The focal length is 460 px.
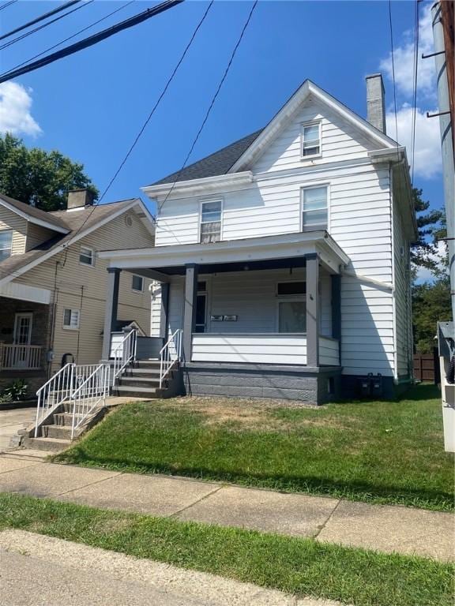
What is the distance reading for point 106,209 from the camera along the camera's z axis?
22078mm

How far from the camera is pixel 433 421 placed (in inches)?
332

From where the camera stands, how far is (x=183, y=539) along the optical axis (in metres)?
3.95

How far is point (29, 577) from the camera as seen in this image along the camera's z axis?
340cm

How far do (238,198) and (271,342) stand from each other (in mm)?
5851

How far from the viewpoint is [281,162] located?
14.2m

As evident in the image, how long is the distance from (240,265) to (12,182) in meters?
30.0

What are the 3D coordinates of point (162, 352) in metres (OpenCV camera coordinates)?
(-1.55, 1.18, 10.88)

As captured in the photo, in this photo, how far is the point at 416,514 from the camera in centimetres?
462

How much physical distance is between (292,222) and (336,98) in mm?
3841

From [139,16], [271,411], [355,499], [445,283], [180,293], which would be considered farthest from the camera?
[445,283]

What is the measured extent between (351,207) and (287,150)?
2.87m

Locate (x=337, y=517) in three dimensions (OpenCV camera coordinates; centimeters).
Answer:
(110, 214, 455)

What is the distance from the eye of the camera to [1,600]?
120 inches

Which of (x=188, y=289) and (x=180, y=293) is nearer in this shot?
(x=188, y=289)

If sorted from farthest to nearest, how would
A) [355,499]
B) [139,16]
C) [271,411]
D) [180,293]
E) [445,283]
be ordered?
[445,283] → [180,293] → [271,411] → [139,16] → [355,499]

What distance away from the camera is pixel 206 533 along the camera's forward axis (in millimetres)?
4059

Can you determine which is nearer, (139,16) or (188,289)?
(139,16)

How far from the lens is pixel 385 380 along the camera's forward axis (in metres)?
12.1

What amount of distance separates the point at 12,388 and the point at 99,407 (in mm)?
7618

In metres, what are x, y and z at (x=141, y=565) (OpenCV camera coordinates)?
(-0.66, 2.03, 3.54)

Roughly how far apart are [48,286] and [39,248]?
205 centimetres

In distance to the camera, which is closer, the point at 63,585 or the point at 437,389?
the point at 63,585
